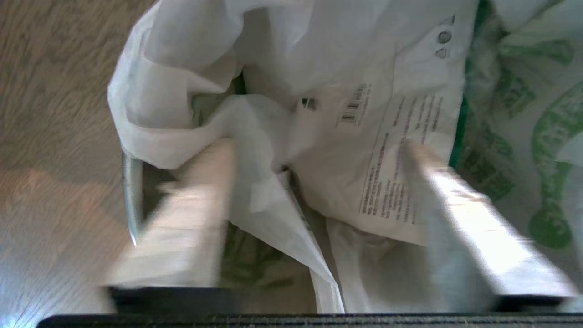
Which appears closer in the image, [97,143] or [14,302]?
[97,143]

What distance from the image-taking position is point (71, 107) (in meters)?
0.386

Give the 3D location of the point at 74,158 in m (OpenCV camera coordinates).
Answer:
(-0.312, -0.012, 0.419)

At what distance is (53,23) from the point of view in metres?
0.341

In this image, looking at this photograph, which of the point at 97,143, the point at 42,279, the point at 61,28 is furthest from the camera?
the point at 42,279

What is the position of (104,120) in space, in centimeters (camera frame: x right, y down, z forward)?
(-25.6, -6.2, 39.8)

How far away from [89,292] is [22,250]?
0.430 ft

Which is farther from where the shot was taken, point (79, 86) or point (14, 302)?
point (14, 302)

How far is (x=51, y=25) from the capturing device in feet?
1.121

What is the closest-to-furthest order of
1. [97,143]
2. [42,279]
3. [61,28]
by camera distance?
[61,28]
[97,143]
[42,279]

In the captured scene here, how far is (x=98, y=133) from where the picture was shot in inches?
15.95

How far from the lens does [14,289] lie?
0.523 m

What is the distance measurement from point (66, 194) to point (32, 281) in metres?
0.213

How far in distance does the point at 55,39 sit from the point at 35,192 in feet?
0.763

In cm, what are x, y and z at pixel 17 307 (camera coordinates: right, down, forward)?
(-50.9, 26.0, 54.3)

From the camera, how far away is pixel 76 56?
35.9cm

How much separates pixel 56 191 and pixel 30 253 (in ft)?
0.478

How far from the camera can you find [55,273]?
51.3cm

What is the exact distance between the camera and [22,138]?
1.310 ft

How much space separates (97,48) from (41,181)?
223mm

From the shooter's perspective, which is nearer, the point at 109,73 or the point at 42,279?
the point at 109,73

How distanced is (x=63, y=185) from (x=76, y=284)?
21.3cm

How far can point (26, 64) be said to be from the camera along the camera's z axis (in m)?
0.358
